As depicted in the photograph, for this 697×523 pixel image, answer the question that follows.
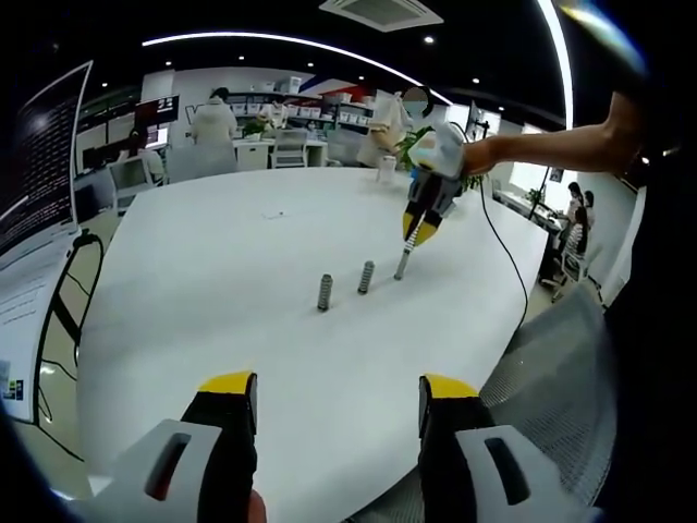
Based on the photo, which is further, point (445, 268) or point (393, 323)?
point (445, 268)

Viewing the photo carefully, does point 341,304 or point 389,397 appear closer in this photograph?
point 389,397

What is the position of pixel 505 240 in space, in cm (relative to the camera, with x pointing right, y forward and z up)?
(66.1, 75.8, 12.8)

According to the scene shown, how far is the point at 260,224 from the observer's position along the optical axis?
522mm

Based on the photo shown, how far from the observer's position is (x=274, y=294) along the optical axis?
0.338 meters

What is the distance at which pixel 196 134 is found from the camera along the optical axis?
1.713 m

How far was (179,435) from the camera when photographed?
4.5 cm

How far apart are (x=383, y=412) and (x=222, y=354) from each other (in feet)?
0.645

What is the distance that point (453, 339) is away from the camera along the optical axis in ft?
1.023

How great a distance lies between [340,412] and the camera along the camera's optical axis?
0.208m

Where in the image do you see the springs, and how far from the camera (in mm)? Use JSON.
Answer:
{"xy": [325, 292], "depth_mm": 306}

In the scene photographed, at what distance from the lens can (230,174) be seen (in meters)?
0.931

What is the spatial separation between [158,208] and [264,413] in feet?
2.378

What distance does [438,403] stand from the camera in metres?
0.078

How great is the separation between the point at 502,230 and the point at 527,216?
255.3 cm

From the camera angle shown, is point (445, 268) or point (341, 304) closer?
point (341, 304)

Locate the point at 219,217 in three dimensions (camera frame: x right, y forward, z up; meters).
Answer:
(-0.326, 0.535, 0.144)

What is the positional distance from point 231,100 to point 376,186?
16.903 feet
